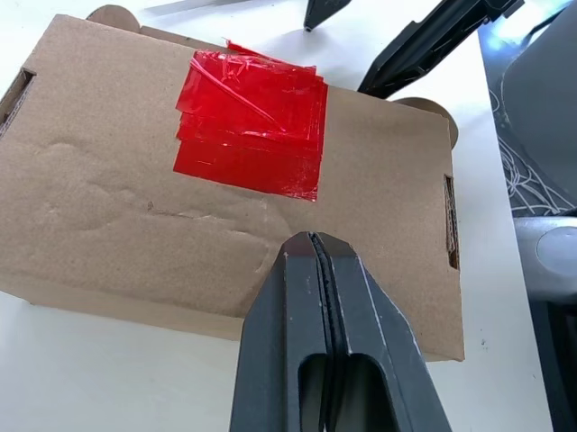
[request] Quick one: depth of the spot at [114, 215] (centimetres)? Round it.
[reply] 10cm
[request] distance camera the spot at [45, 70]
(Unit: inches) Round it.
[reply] 5in
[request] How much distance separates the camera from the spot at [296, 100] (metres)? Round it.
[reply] 0.13m
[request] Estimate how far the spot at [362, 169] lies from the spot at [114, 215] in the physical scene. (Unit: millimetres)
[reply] 79mm
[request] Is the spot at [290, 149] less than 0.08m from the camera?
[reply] nope
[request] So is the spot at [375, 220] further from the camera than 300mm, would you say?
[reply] nope
